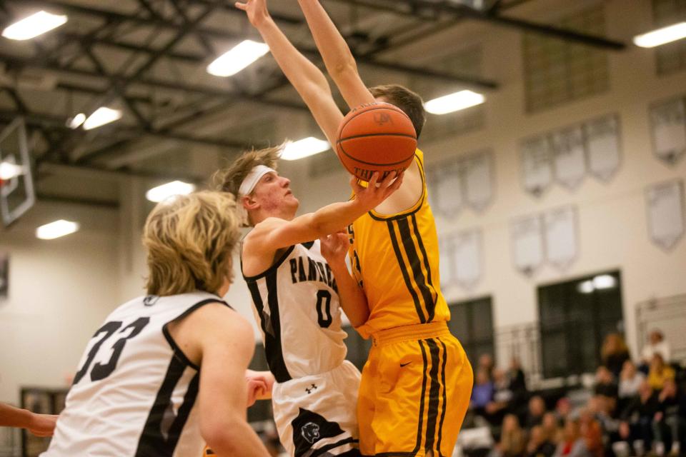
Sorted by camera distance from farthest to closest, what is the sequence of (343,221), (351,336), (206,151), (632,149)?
(206,151)
(351,336)
(632,149)
(343,221)

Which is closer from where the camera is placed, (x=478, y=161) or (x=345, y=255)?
(x=345, y=255)

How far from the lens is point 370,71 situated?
22547mm

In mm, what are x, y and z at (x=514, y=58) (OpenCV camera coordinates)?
(3540, -3510, 20703)

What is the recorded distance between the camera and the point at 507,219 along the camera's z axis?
67.3 ft

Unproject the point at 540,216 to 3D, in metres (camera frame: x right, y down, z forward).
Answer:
(3.93, -0.25, 19.89)

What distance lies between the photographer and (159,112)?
25.7m

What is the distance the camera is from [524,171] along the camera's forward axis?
20.3 meters

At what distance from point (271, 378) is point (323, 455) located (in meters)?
0.61

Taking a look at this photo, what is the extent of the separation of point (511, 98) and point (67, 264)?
48.1 ft

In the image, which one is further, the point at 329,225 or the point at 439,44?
the point at 439,44

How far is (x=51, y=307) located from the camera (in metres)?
28.4

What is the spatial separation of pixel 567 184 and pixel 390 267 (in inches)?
609

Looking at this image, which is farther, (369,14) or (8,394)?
(8,394)

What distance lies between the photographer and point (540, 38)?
20.3 meters

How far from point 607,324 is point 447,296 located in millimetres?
3910

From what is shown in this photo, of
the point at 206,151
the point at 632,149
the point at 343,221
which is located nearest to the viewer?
the point at 343,221

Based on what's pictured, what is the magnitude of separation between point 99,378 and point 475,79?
714 inches

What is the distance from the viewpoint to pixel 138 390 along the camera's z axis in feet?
10.3

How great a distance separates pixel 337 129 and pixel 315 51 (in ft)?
50.5

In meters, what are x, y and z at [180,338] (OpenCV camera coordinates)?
(-0.51, 0.35, 3.16)

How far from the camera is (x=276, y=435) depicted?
19.8m

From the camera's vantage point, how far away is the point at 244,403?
3.12 m
